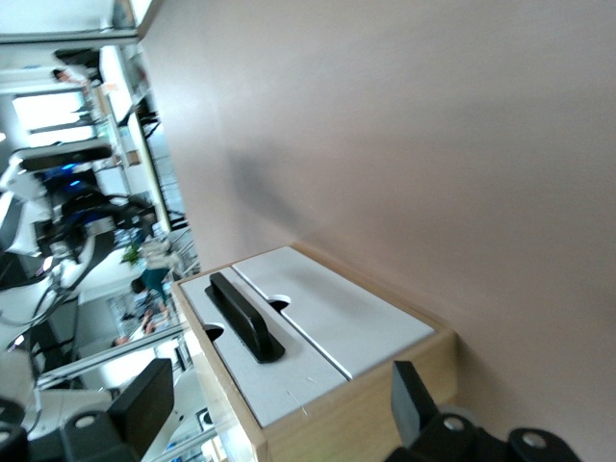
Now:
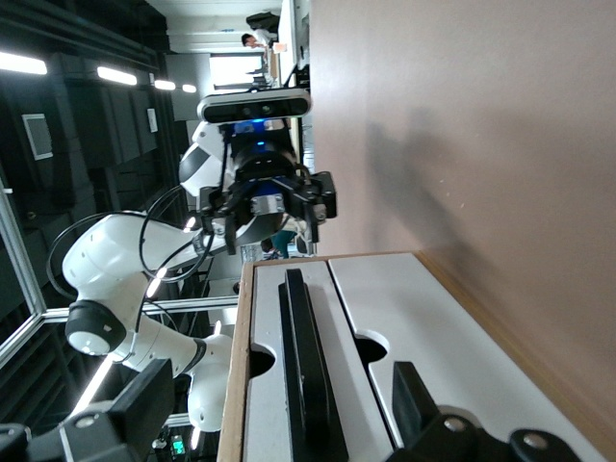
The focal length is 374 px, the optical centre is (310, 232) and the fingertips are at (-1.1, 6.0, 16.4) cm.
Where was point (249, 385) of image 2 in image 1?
[214, 343]
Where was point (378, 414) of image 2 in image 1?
[294, 329]
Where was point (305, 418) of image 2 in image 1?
[258, 338]
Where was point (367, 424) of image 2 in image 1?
[289, 335]
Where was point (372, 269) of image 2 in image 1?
[265, 262]
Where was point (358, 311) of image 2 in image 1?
[265, 287]
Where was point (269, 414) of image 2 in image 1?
[234, 350]
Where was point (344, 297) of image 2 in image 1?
[252, 283]
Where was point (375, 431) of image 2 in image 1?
[295, 336]
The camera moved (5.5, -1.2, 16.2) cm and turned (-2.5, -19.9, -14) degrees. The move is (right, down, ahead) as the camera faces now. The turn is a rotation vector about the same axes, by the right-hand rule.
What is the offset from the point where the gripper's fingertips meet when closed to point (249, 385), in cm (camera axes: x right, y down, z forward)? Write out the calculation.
In image 1: (214, 343)
Lens distortion: small
With the camera's turn undone = (214, 343) rotated by (2.5, 19.9, 14) degrees = (324, 312)
Parallax in x = 324 - 249 = 75 px
Pixels from centre = 324 - 310 = 14 px
Depth = (focal length × move right - pixels from centre × move ahead) / parallax = (374 × 5.5 - 14 × 16.2) / 75 = (2057 - 226.8) / 75 = 1830.2 / 75 = 24.4 cm
Right of the camera = (x - centre x) × depth / focal length = (249 - 310) × 24.4 / 374 = -4.0 cm
Down from the camera = (y - centre y) × depth / focal length = (385 - 232) × 24.4 / 374 = 10.0 cm
Offset = (right, down, depth) - fingertips = (-4.0, 10.0, 24.4) - (-1.1, 6.0, 16.4) = (-2.9, 4.0, 8.0) cm
Between the fingers? no
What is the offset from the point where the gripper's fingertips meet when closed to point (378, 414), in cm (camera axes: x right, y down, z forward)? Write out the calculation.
In image 1: (294, 329)
Lens distortion: small
With the camera's turn undone = (294, 329) rotated by (2.5, 19.9, 14) degrees = (403, 324)
Parallax in y = 324 - 414 = -90 px
Pixels from centre = 324 - 232 = 92 px
Depth = (focal length × move down - pixels from centre × move ahead) / parallax = (374 × (-1.2) - 92 × 16.2) / (-90) = (-448.8 - 1490.4) / (-90) = -1939.2 / (-90) = 21.5 cm
Right of the camera = (x - centre x) × depth / focal length = (378 - 310) × 21.5 / 374 = 3.9 cm
Down from the camera = (y - centre y) × depth / focal length = (414 - 232) × 21.5 / 374 = 10.5 cm
Offset = (right, down, depth) - fingertips = (3.9, 10.5, 21.5) - (-1.1, 6.0, 16.4) = (5.0, 4.5, 5.1) cm
Between the fingers? no
